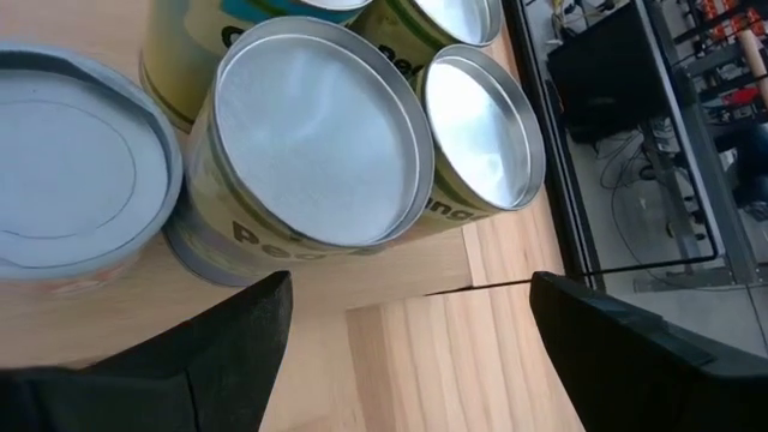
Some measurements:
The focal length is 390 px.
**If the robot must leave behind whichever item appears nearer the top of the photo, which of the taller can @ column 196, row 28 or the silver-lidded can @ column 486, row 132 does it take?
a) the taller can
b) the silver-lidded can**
b) the silver-lidded can

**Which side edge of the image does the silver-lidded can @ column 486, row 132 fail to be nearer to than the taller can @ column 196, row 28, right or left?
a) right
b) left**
b) left

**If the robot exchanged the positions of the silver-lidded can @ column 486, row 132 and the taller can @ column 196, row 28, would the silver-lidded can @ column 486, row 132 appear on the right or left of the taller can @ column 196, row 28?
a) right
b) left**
b) left

